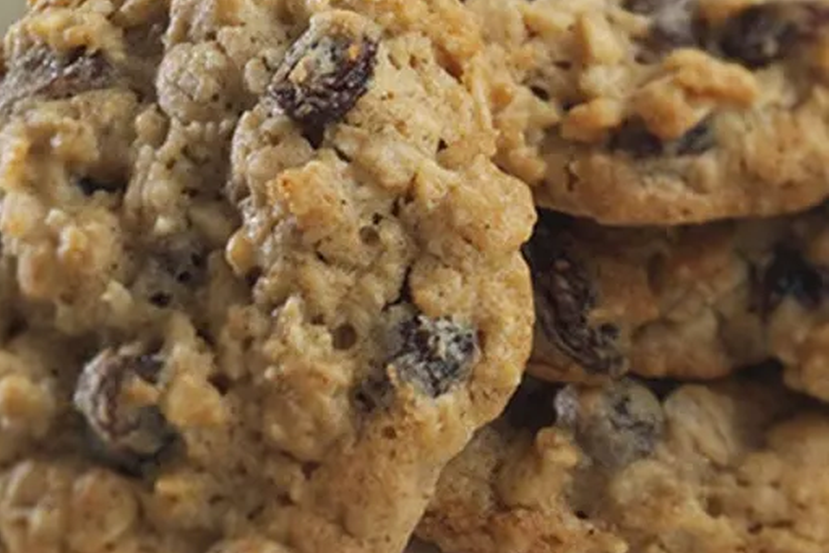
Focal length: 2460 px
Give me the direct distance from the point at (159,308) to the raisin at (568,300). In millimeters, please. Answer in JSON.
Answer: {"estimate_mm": 42}
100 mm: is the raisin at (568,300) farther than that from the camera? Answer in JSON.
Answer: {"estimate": true}
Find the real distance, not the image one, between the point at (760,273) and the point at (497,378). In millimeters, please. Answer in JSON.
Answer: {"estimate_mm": 39}
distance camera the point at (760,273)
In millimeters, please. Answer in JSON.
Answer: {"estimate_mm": 230}
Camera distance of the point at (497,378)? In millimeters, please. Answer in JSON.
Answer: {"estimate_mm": 203}
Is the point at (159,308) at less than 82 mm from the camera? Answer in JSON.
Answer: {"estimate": false}
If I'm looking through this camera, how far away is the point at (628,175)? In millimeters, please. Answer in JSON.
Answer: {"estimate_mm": 221}
